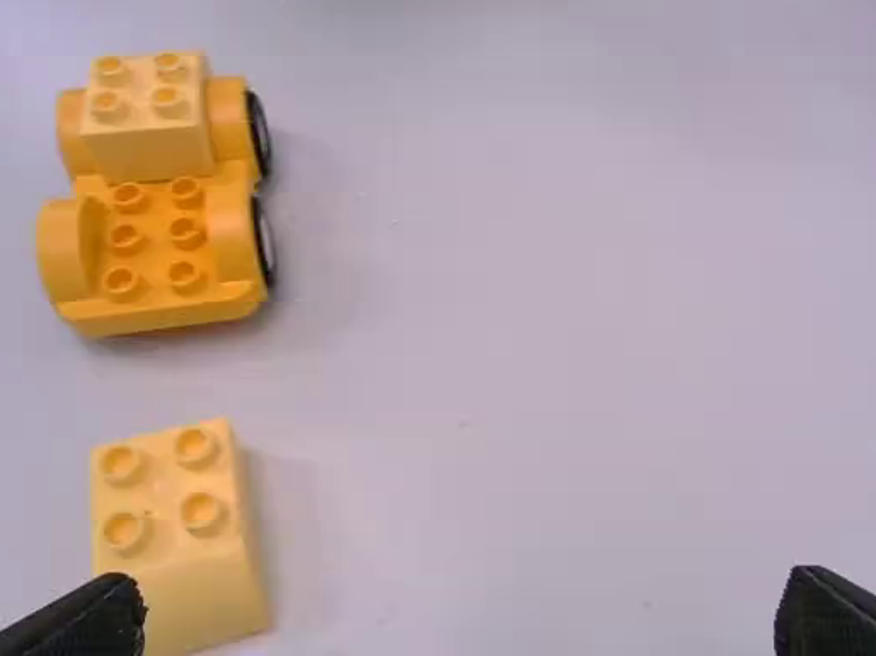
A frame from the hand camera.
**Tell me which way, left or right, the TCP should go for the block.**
left

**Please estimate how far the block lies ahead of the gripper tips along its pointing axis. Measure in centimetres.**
4.4 centimeters

